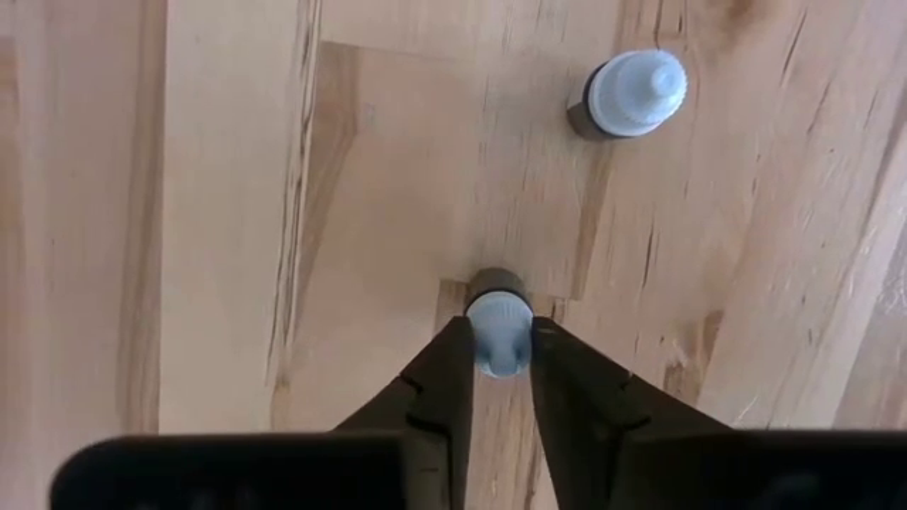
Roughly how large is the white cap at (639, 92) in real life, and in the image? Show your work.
Physical size ≈ 2.0 cm
Edge pixels: (590, 92), (685, 92)
Size in pixels = 685 - 590 = 95 px
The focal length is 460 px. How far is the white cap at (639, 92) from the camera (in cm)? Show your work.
Depth = focal length × physical size / size in pixels = 460 × 2.0 / 95 = 9.7 cm
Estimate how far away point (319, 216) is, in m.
0.140
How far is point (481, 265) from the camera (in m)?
0.142
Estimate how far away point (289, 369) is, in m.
0.151
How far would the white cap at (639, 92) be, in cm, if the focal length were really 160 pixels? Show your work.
Depth = focal length × physical size / size in pixels = 160 × 2.0 / 95 = 3.4 cm
